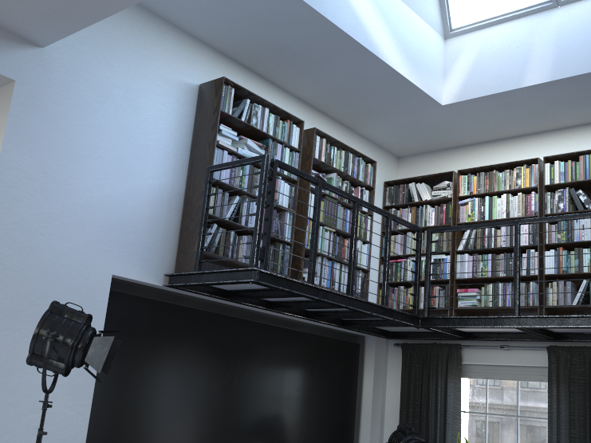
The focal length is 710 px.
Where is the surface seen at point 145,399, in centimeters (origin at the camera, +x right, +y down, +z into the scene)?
(-112, 134, 530)

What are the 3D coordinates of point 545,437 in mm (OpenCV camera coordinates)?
(2295, 1983, 6529)

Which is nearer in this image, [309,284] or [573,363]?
[309,284]

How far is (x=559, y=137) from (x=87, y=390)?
5.01 m

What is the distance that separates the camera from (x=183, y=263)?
17.8ft

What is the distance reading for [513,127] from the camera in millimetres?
7104

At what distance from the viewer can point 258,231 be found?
4.89 metres

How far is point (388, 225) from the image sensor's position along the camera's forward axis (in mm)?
6196

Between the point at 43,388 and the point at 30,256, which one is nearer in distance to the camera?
the point at 43,388

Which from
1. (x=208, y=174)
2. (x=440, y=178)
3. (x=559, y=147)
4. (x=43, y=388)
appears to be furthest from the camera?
(x=440, y=178)

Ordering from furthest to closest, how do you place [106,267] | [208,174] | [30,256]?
[208,174]
[106,267]
[30,256]

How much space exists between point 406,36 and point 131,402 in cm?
389

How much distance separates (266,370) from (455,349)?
1981mm

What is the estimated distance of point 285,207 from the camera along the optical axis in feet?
20.1

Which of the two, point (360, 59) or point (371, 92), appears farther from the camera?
point (371, 92)

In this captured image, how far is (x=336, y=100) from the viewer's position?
685 cm

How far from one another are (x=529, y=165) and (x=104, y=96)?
164 inches

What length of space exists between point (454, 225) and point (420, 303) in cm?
87

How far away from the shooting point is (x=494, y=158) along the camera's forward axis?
742cm

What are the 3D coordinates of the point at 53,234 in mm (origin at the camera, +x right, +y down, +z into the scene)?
(-1619, 88, 4709)

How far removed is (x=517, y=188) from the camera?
6875 mm

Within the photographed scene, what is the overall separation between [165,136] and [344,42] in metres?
1.64

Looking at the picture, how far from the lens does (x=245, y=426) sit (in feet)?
19.9
